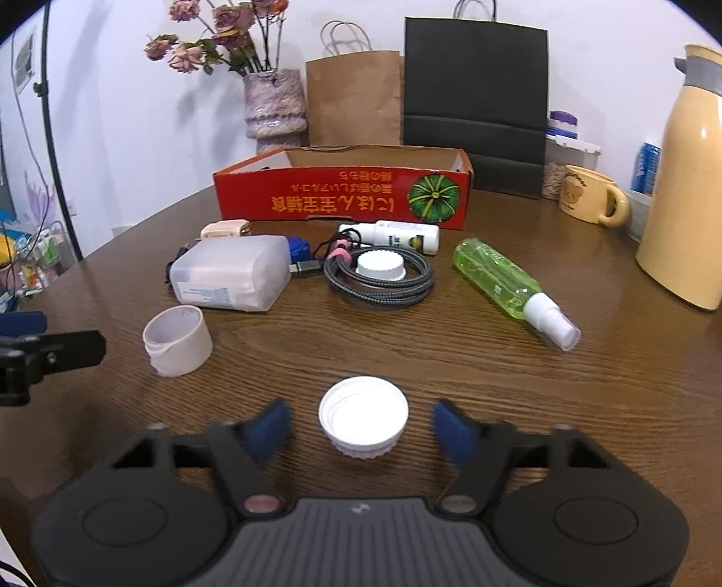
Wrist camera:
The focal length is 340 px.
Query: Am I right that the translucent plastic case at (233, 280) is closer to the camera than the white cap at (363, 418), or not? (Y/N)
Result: N.
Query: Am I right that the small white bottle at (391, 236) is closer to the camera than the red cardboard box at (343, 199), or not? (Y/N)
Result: Y.
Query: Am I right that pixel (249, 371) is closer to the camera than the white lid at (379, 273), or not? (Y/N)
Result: Y.
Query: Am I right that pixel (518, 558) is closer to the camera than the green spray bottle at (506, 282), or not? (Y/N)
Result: Y.
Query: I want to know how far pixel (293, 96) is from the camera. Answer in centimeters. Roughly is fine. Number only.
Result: 56
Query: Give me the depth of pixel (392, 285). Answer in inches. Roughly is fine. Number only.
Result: 10
